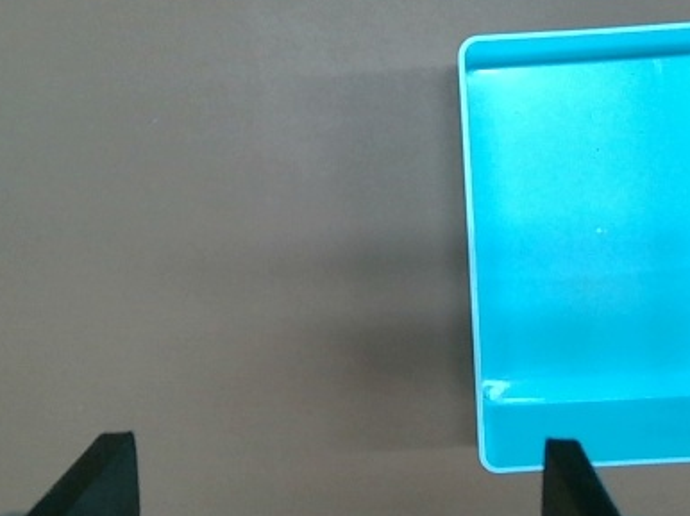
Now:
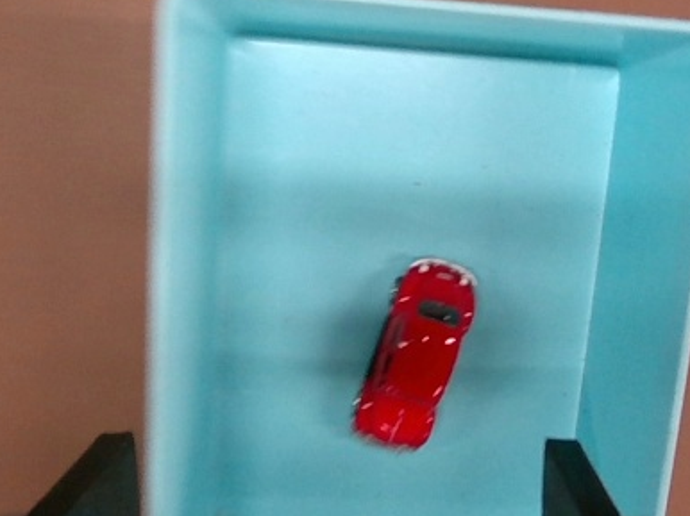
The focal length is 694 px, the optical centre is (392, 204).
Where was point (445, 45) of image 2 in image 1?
[608, 55]
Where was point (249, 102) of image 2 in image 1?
[481, 112]
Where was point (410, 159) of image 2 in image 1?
[591, 134]
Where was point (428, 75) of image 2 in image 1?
[597, 77]
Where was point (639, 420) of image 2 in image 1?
out of view
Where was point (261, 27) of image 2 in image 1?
[489, 62]
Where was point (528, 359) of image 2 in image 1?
out of view
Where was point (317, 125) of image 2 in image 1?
[527, 121]
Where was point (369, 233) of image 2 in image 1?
[570, 187]
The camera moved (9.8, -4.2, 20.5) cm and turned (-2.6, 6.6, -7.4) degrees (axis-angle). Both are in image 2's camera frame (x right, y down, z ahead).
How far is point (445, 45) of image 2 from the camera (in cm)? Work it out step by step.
Same point in image 1: (608, 55)
Lens distortion: small
Without the rotation = (608, 55) rotated by (2.6, -6.6, 7.4) degrees = (544, 50)
Disparity in x = 544 - 445 = 99 px
Pixels from centre = 544 - 392 = 152 px
Depth = (focal length · move right - pixels from centre · move ahead) / disparity = (694 · 9.8 - 152 · 20.5) / 99 = (6801.2 - 3116) / 99 = 3685.2 / 99 = 37.2 cm
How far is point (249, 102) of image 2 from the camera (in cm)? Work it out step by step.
Same point in image 1: (481, 112)
Lens distortion: small
Without the rotation = (481, 112) rotated by (2.6, -6.6, 7.4) degrees = (414, 88)
Disparity in x = 414 - 249 = 165 px
Pixels from centre = 414 - 392 = 22 px
Depth = (focal length · move right - pixels from centre · move ahead) / disparity = (694 · 9.8 - 22 · 20.5) / 165 = (6801.2 - 451) / 165 = 6350.2 / 165 = 38.5 cm
